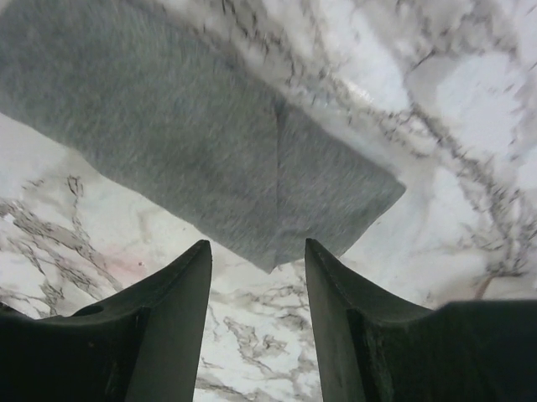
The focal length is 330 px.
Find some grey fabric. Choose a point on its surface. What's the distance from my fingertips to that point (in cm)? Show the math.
Where the fingertips would meet: pixel (257, 246), depth ~ 14.9 cm
Grey fabric: pixel (114, 83), depth ~ 15.0 cm
Ahead = object depth - fingertip depth = 15.0 - 14.9 = 0.1 cm
Right of the fingertips ~ -6.5 cm
Down from the fingertips ~ -7.4 cm
Total distance = sqrt(ahead**2 + right**2 + down**2) = sqrt(0.1**2 + (-6.5)**2 + (-7.4)**2) = 9.8 cm
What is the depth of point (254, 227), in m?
0.204
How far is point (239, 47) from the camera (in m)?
0.153
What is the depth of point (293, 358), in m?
0.300
